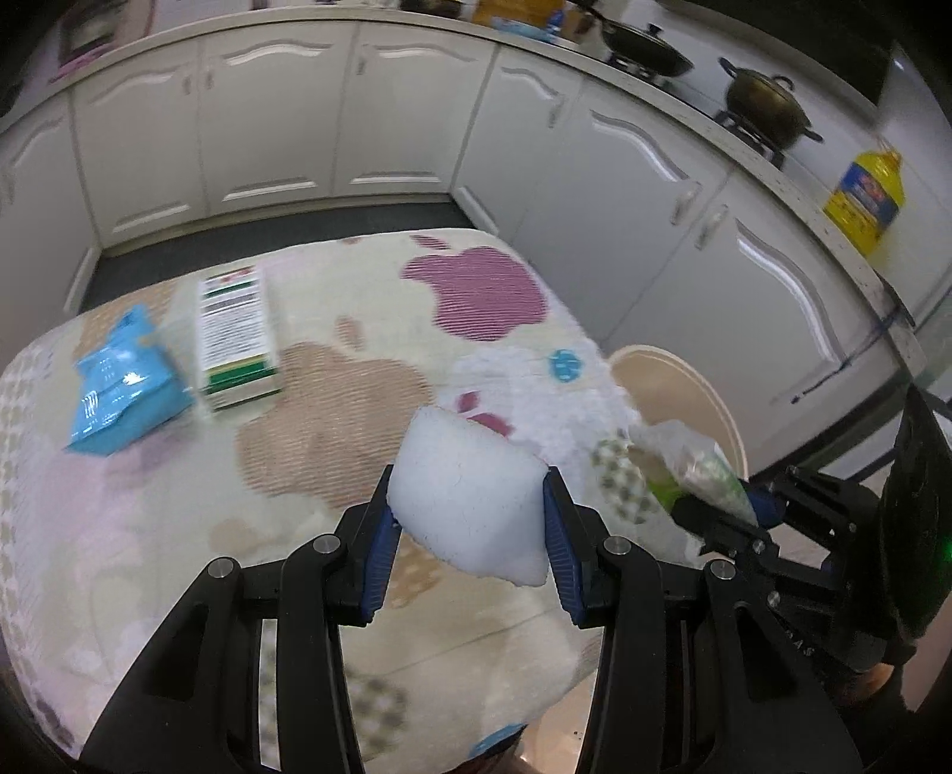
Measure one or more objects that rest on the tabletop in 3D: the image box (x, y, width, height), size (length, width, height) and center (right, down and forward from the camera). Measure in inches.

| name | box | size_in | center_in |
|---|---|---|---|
| white green box | [196, 266, 85, 143] | [4.1, 2.1, 1.1] | [-6.3, -1.3, 8.1] |

